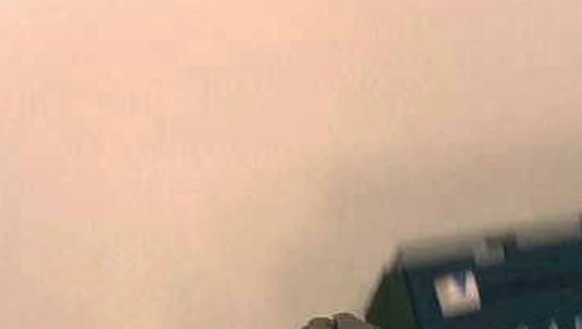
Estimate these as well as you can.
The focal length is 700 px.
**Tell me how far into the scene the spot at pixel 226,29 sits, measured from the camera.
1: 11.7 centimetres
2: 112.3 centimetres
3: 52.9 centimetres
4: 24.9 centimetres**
3: 52.9 centimetres

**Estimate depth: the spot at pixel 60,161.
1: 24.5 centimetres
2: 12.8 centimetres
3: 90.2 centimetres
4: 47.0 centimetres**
4: 47.0 centimetres

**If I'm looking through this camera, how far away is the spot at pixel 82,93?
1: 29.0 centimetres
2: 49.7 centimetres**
2: 49.7 centimetres

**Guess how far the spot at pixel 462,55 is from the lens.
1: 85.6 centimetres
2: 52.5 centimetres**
2: 52.5 centimetres

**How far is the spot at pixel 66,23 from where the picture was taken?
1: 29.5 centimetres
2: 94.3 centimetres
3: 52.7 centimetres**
3: 52.7 centimetres

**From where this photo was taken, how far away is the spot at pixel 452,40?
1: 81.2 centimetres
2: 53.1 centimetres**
2: 53.1 centimetres

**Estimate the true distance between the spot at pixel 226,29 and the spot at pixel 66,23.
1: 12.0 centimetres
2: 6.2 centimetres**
1: 12.0 centimetres

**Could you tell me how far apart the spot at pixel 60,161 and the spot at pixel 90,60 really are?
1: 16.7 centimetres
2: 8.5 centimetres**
2: 8.5 centimetres

